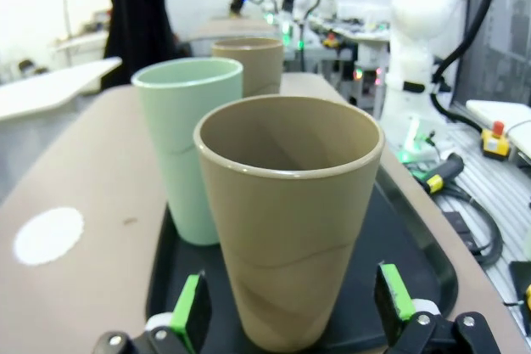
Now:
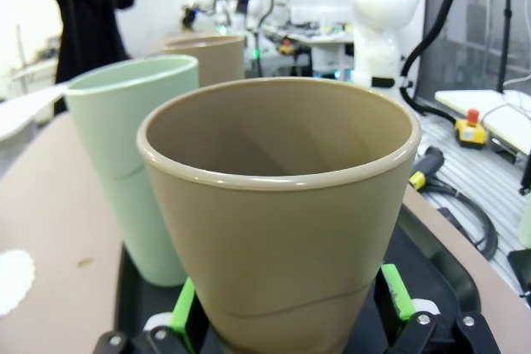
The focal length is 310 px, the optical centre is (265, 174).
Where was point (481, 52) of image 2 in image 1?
[522, 64]
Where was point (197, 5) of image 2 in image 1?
out of view
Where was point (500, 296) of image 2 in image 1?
[478, 292]
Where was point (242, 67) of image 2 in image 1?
[282, 66]
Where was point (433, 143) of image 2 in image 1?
[457, 149]
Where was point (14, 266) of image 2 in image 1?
[64, 221]
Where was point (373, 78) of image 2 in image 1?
[405, 82]
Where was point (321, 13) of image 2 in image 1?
[366, 10]
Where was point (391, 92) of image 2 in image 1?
[421, 97]
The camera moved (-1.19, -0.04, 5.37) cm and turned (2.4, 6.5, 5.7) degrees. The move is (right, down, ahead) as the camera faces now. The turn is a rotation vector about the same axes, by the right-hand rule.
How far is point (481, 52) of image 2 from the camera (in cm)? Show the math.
In image 1: (522, 64)
Lens distortion: too large to triangulate
Depth by eye ≈ 252.3 cm
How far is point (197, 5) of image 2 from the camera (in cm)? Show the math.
In image 1: out of view, so can't triangulate
Depth by eye ≈ 179.6 cm
